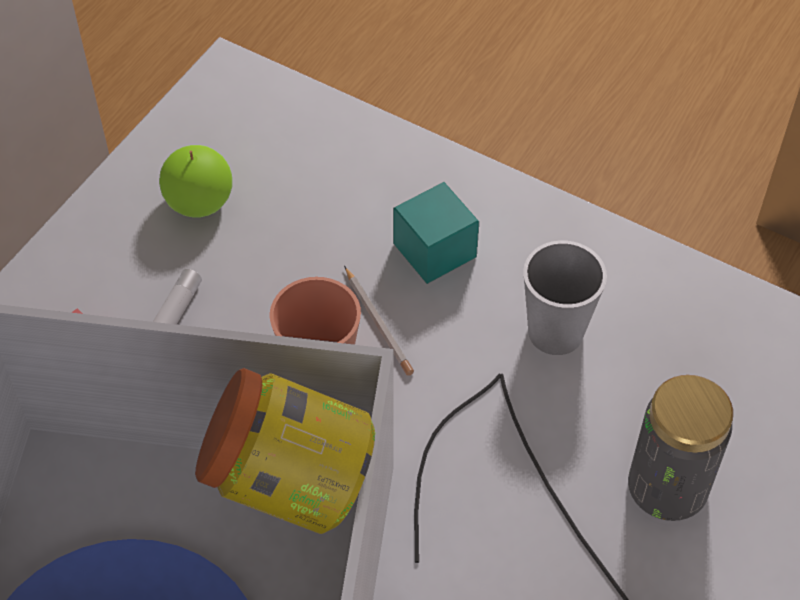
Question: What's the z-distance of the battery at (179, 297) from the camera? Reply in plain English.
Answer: It's 1.24 m away.

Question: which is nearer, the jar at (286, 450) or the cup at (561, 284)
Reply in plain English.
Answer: The jar is in front.

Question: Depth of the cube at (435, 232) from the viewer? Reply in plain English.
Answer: About 1.24 m.

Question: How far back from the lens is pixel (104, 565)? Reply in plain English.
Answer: It's about 1.10 m away.

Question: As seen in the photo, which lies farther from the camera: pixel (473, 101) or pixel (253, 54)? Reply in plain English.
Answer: Pixel (473, 101) is further away.

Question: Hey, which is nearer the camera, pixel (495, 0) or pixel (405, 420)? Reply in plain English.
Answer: Pixel (405, 420), I think.

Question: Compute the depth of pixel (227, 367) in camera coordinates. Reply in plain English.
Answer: Looks like 1.07 m.

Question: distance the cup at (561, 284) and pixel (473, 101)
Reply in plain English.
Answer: ~1.05 m

